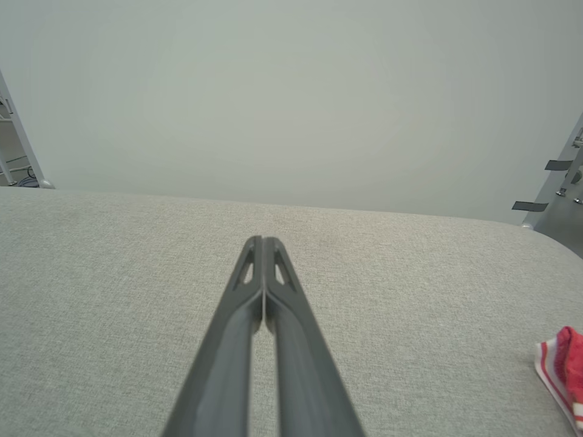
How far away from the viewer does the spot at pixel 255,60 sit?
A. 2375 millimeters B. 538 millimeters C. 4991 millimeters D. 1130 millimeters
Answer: B
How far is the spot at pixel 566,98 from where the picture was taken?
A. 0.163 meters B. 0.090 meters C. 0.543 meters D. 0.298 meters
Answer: C
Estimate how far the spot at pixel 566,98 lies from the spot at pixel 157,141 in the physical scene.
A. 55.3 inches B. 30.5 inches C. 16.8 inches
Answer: B
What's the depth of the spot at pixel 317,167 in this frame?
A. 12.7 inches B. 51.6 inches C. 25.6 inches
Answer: C
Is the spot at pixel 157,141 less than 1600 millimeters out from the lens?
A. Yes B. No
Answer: A
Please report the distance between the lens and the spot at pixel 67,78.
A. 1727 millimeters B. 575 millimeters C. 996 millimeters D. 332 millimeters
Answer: B
